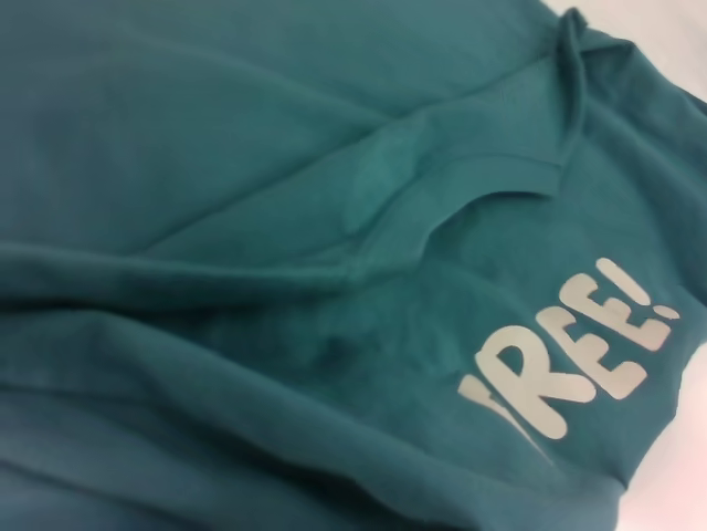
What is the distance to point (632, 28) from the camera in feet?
1.88

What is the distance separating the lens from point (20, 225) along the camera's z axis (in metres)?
0.25

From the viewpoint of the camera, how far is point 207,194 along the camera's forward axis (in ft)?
0.93

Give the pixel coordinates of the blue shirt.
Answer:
[221,221]

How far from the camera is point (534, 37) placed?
1.560 feet
